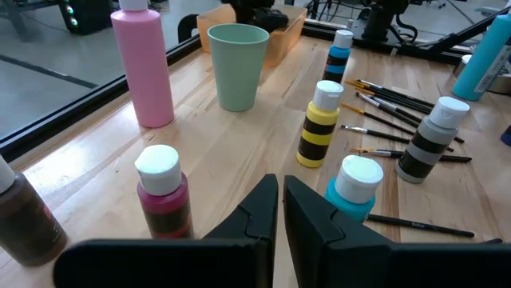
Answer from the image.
Suppose the brown bottle @ x=33, y=235 and the light green cup were shifted, keeping their distances from the camera, so it looked straight through both. Which would be at the back, the brown bottle @ x=33, y=235 or the light green cup? Answer in JSON.
Answer: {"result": "the light green cup"}
If the pink paint bottle @ x=136, y=20 tows the brown bottle @ x=33, y=235 behind it, which way is the pair heading in the image, right or left? Answer in JSON.
Answer: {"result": "right"}
Starting above the brown bottle @ x=33, y=235, does the gripper need to move left in the image to reach the light green cup? Answer in JSON.
Answer: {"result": "no"}
Claim one: the yellow-and-black banded bottle @ x=322, y=116 sits left of the light green cup. Claim two: the yellow-and-black banded bottle @ x=322, y=116 sits right of the light green cup. Which claim is false, the second claim or the first claim? Answer in JSON.
Answer: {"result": "the first claim"}
Is the pink paint bottle @ x=136, y=20's center x pixel coordinate less than the yellow-and-black banded bottle @ x=322, y=116's? Answer in JSON.
Answer: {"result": "yes"}
